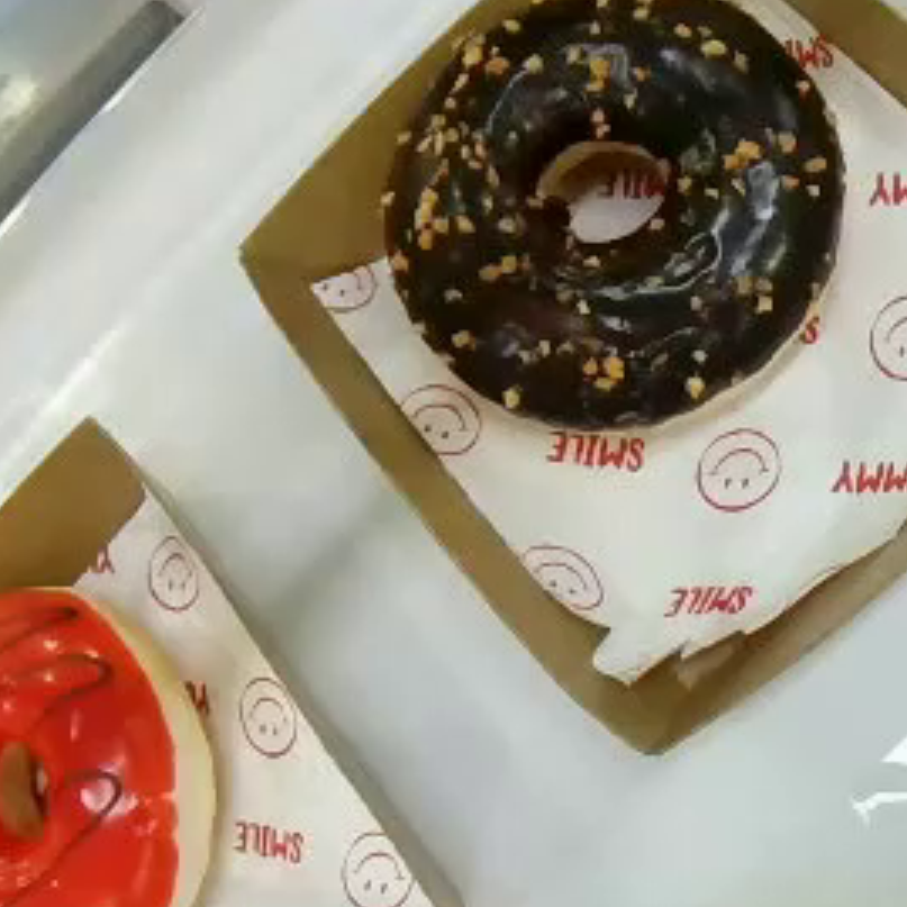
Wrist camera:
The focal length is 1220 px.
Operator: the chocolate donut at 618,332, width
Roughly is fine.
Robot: I'd put it at 3 in.
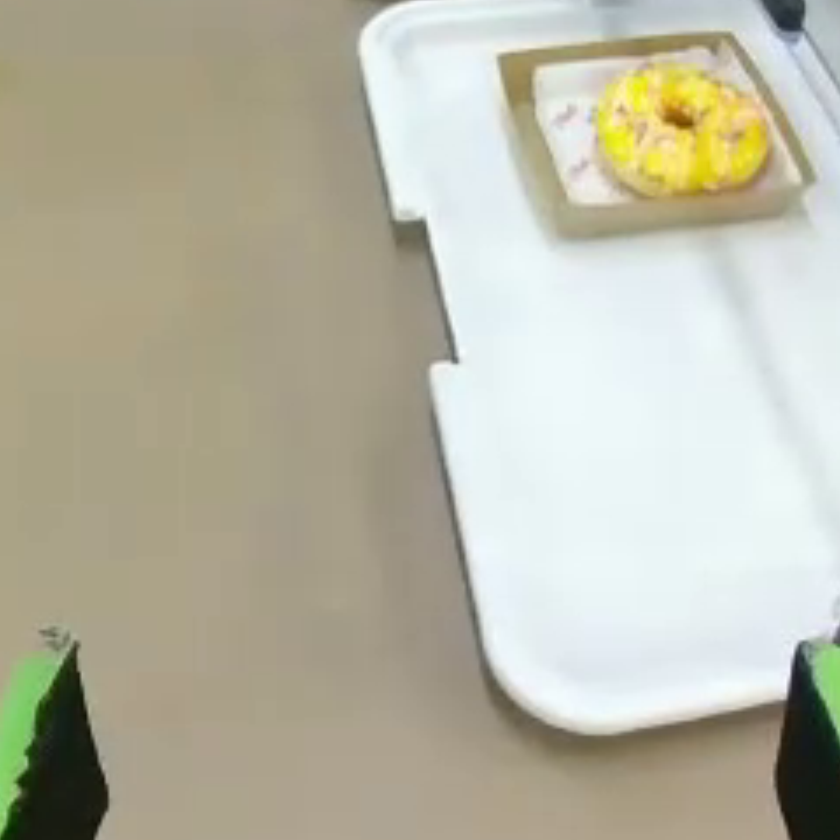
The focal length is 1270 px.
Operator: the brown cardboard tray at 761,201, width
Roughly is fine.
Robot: I'd put it at 6 in.
